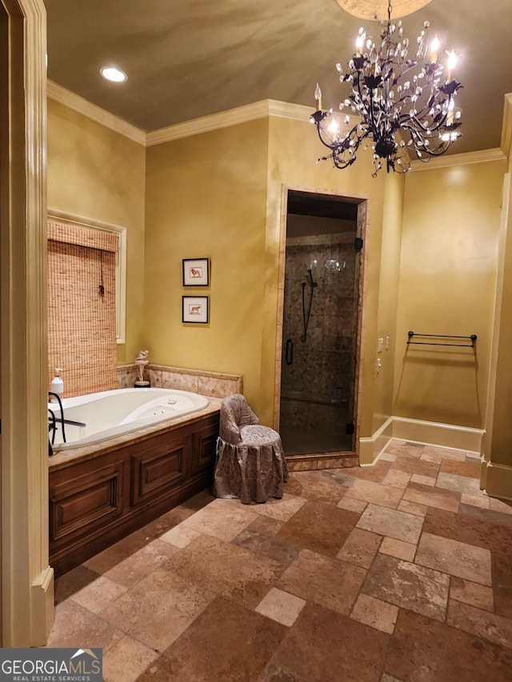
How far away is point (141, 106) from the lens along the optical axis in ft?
11.0

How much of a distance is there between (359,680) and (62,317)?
310 centimetres

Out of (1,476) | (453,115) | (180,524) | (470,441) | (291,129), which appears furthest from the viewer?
(470,441)

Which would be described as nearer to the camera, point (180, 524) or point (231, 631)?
point (231, 631)

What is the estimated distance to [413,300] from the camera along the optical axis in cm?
444

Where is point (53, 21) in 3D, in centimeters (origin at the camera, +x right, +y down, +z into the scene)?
(-123, -193, 236)

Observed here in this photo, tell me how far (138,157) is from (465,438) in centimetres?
452

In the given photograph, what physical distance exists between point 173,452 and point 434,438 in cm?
307

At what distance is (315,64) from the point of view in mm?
2707

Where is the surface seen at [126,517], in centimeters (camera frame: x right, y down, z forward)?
(-81, 110, 242)

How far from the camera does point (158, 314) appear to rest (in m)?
4.01

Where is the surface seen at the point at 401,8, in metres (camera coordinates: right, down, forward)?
(0.81, -1.85, 2.16)

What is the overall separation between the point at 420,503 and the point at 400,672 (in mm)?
1611

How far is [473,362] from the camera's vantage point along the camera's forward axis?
418 cm

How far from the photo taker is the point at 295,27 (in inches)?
92.7

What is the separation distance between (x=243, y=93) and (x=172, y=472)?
3.00 metres

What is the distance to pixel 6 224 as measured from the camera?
1.50m

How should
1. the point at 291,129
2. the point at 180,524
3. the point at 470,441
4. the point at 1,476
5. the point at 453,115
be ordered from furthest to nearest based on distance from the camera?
the point at 470,441, the point at 291,129, the point at 180,524, the point at 453,115, the point at 1,476

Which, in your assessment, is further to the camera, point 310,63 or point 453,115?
point 310,63

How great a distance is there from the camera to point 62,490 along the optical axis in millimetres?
2031

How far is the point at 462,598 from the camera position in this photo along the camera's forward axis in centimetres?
198

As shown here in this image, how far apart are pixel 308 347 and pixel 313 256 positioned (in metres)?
1.20

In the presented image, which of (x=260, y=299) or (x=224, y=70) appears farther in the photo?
(x=260, y=299)
